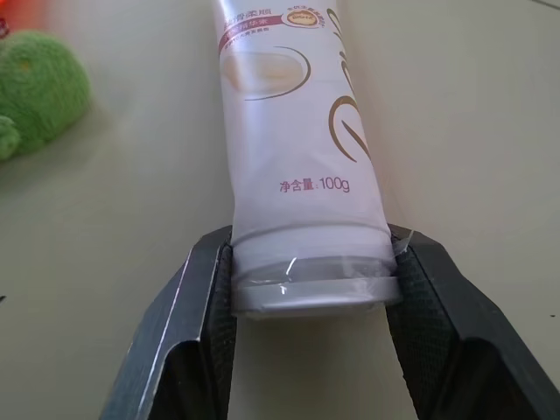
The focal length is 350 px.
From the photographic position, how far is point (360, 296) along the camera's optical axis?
0.07 metres

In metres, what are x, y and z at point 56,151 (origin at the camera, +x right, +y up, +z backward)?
(-0.085, 0.022, -0.132)

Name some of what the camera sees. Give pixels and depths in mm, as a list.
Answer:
- white tube [301,149]: 88 mm

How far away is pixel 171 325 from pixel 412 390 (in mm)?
52

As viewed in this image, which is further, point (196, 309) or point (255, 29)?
point (255, 29)

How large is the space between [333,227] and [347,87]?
0.05 meters

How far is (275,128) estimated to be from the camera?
93 millimetres

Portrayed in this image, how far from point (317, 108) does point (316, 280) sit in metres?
0.05

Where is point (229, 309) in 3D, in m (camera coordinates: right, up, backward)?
(-0.010, -0.022, -0.075)

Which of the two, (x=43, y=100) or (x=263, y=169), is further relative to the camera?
(x=43, y=100)

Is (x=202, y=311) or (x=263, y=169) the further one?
(x=263, y=169)

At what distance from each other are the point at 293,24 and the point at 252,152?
0.168 feet

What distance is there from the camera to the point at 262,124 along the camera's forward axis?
0.10m

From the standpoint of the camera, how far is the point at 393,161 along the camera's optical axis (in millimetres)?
117

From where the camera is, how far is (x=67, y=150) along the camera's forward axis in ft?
0.43

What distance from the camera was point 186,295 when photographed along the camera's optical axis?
0.214 feet

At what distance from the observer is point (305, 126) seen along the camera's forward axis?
0.09 m

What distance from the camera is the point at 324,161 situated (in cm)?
8.6
